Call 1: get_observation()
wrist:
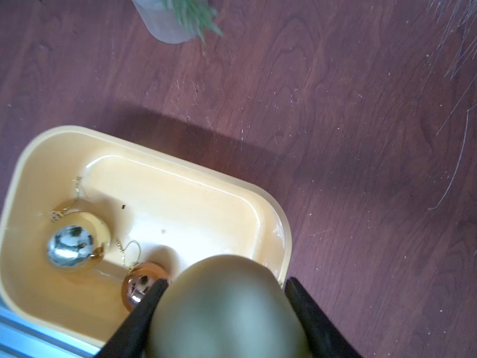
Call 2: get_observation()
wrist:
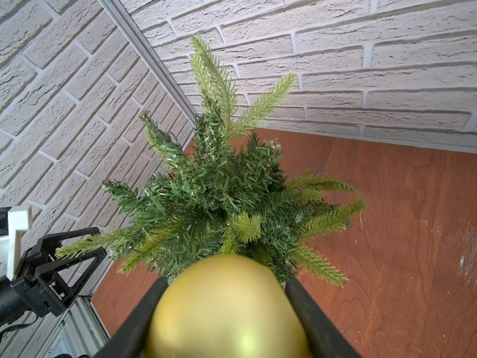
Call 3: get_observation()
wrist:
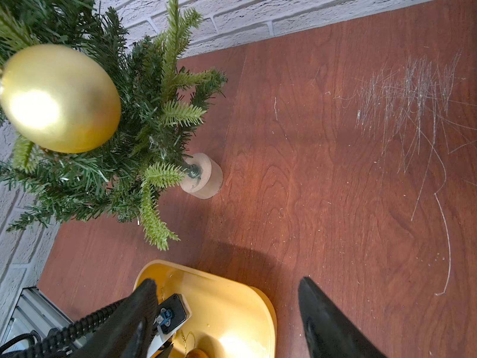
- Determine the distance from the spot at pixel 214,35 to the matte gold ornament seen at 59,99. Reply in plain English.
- Looks like 0.527 meters.
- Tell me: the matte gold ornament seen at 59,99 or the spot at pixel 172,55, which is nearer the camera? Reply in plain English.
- The matte gold ornament seen at 59,99, by the look of it.
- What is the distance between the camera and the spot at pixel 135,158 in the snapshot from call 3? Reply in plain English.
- Roughly 0.217 meters.
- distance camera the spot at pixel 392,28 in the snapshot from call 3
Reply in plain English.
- Close to 0.357 meters.
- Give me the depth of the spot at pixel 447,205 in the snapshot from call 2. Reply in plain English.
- Somewhere near 0.377 meters.
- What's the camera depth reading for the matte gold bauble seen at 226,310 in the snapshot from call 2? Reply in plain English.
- About 0.064 meters.
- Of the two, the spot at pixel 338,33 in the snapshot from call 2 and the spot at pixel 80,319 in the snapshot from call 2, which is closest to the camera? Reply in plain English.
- I'd say the spot at pixel 338,33 in the snapshot from call 2.
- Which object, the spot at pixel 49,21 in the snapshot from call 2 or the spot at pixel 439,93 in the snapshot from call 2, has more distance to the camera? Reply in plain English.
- The farther one is the spot at pixel 49,21 in the snapshot from call 2.
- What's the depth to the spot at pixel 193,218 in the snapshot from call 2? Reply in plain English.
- 0.194 meters from the camera.
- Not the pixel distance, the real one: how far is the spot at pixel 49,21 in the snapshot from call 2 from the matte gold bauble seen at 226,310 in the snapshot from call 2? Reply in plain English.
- It's about 0.735 meters.
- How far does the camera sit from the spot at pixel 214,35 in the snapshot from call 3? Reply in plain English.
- About 0.519 meters.
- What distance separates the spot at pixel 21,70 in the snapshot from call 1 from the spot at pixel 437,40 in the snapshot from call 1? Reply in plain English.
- Estimated: 0.481 meters.
